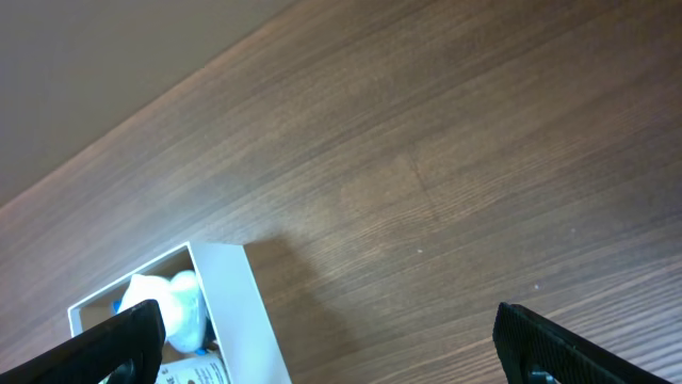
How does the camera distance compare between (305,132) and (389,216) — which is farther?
(305,132)

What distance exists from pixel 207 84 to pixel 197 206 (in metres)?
0.190

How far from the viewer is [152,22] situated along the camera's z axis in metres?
0.445

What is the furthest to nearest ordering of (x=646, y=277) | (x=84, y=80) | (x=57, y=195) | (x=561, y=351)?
(x=57, y=195), (x=84, y=80), (x=646, y=277), (x=561, y=351)

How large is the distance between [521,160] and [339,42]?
28.0cm

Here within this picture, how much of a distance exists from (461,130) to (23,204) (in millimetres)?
741

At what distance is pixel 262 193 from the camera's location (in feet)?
1.525

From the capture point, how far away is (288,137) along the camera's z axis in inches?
18.51

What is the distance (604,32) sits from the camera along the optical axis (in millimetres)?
374

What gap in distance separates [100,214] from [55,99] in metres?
0.181

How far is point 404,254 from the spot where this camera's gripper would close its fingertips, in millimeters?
310

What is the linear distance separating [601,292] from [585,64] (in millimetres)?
240

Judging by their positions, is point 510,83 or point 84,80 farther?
point 84,80

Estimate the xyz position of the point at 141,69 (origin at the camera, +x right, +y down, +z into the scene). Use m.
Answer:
(-0.287, -0.176, 0.500)

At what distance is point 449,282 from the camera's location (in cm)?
37.3

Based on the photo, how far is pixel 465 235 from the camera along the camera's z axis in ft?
1.237

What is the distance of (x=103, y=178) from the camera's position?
1.846 feet

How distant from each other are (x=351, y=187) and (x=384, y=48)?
18.8 cm

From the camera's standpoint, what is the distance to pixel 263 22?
0.519m

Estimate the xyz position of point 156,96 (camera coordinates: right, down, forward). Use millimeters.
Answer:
(-295, -153, 557)

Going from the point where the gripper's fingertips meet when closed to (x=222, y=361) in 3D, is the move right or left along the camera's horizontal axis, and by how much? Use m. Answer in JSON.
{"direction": "left", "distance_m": 0.114}

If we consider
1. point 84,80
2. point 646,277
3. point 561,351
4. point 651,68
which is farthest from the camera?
point 84,80

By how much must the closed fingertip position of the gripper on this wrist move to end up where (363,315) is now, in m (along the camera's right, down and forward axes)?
(0.030, 0.107, 0.299)

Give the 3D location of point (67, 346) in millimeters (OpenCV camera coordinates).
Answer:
(-51, 29, 65)

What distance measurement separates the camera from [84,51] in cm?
44.0

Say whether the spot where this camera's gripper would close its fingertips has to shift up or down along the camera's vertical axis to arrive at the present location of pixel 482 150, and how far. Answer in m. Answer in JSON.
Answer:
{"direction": "up", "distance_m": 0.080}

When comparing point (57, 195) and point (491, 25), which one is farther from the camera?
point (57, 195)
